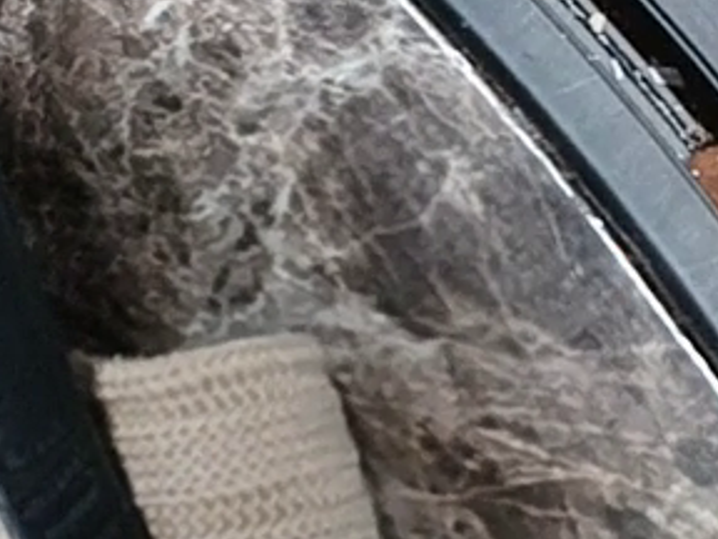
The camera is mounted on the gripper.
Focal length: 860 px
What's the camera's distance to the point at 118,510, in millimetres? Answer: 70 millimetres
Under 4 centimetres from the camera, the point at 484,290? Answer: no
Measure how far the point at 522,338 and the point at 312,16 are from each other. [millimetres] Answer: 45 millimetres
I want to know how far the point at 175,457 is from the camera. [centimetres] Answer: 7.1 centimetres
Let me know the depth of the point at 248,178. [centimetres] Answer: 10.1 centimetres
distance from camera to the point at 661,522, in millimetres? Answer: 89 millimetres
